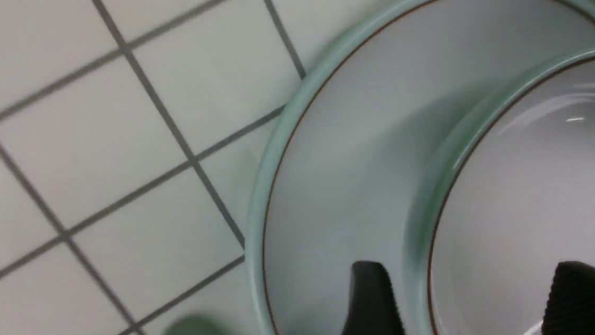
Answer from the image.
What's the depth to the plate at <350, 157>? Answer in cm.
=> It's roughly 17.6 cm from the lens.
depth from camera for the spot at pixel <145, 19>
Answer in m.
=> About 0.149 m from the camera.
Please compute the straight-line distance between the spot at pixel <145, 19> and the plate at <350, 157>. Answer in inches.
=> 3.3 in or so.
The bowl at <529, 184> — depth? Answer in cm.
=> About 20.2 cm.
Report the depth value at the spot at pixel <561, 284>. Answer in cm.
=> Close to 11.3 cm.
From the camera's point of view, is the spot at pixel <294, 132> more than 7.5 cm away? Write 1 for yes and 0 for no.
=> 1
